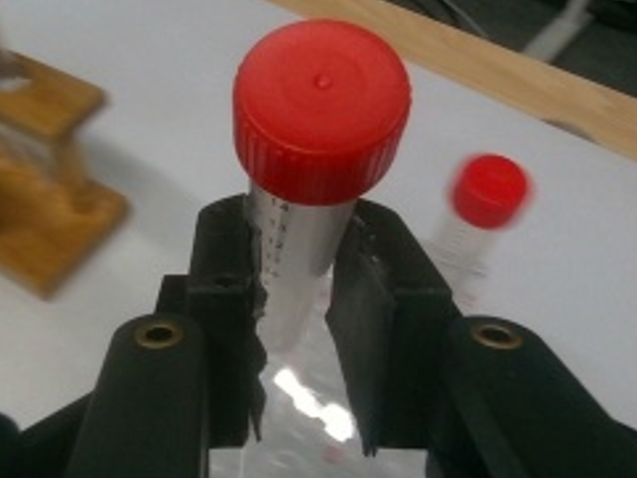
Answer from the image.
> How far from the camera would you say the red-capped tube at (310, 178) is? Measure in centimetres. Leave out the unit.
5.6
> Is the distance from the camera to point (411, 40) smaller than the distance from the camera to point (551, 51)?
Yes
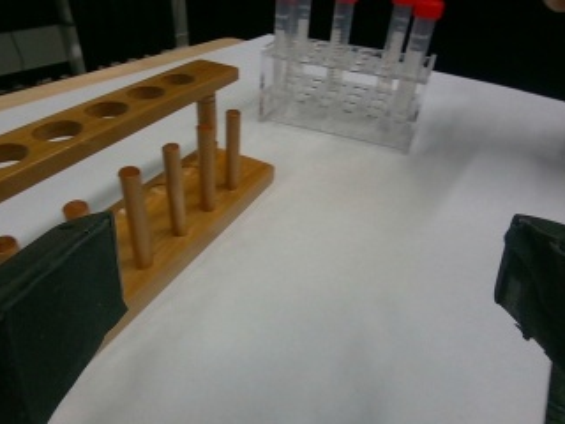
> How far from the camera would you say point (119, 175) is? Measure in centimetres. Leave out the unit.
17.2
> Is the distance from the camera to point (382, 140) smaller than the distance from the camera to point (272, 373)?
No
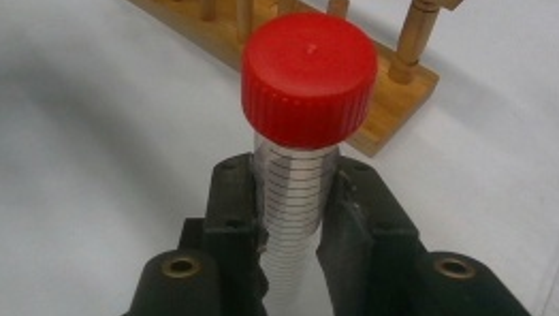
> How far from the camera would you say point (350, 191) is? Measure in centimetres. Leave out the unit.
8.9
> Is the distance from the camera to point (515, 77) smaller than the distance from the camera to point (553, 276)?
No
